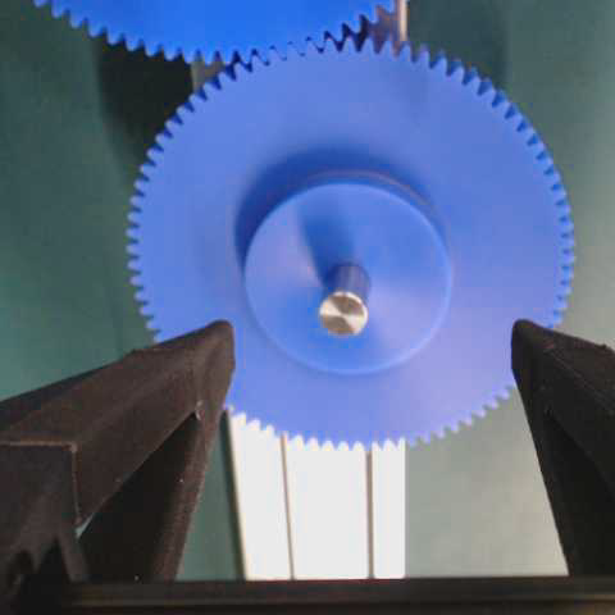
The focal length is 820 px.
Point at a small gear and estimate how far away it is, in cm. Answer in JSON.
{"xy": [349, 201], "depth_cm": 20.9}
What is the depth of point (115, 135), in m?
0.27
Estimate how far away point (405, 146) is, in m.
0.21
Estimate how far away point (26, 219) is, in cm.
28.0
